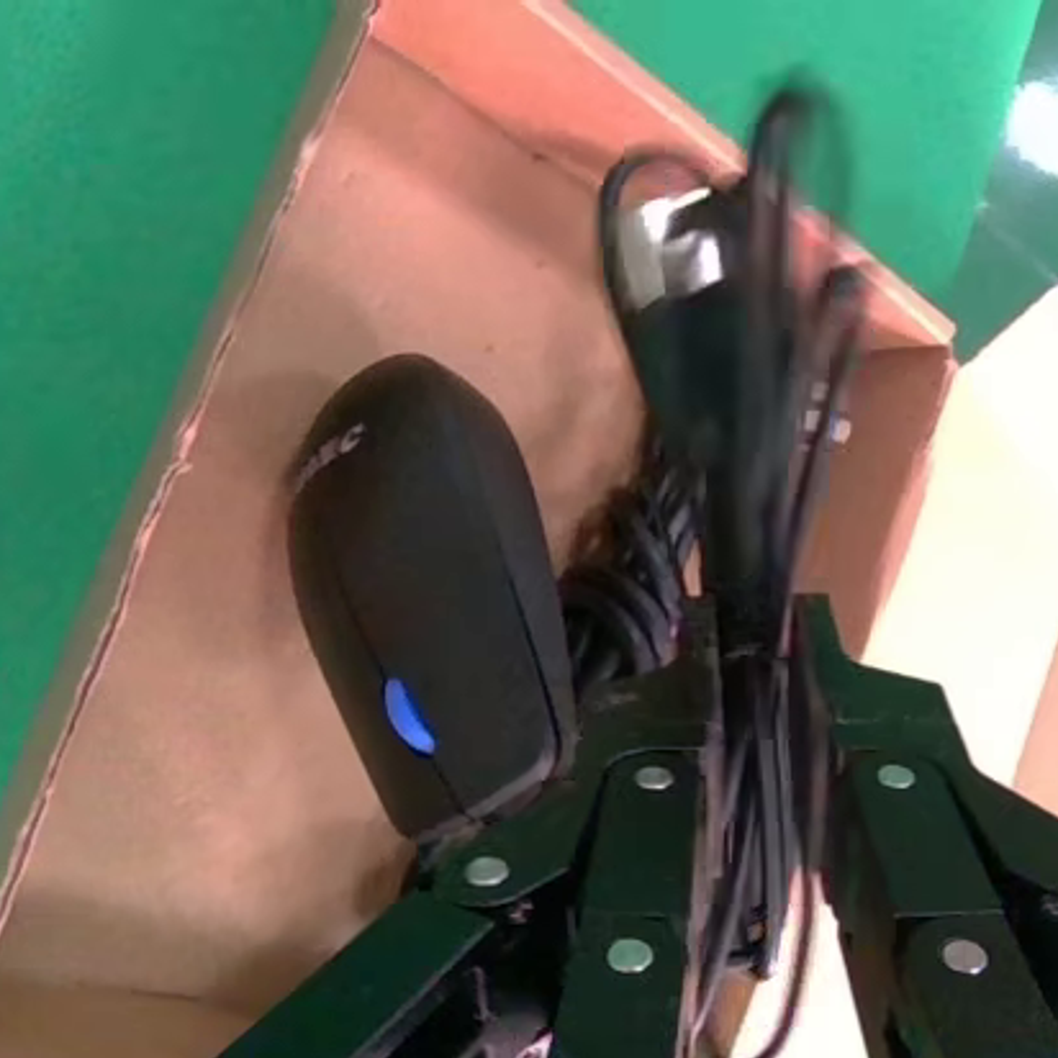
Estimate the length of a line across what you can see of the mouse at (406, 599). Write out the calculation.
Physical size ≈ 5.8 cm
Edge pixels: (308, 637), (548, 545)
Size in the image = √((548 - 308)² + (637 - 545)²) = 257 px
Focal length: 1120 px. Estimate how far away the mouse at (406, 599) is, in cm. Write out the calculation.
Depth = focal length · physical size / size in the image = 1120 · 5.8 / 257 = 25.3 cm
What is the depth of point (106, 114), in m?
0.24
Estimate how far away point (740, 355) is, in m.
0.14
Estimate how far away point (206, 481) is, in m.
0.26
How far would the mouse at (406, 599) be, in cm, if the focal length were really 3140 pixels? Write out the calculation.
Depth = focal length · physical size / size in the image = 3140 · 5.8 / 257 = 70.9 cm
